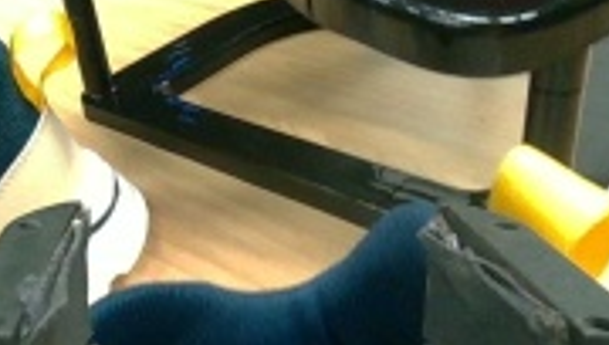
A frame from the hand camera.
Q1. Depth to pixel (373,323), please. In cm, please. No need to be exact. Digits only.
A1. 16

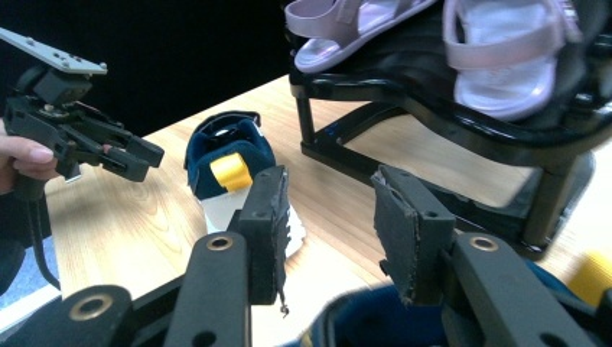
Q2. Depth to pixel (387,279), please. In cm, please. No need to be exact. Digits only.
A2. 24

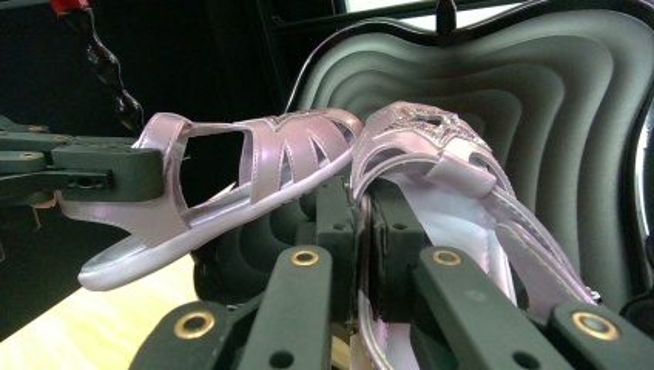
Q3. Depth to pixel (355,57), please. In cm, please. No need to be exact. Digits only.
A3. 32

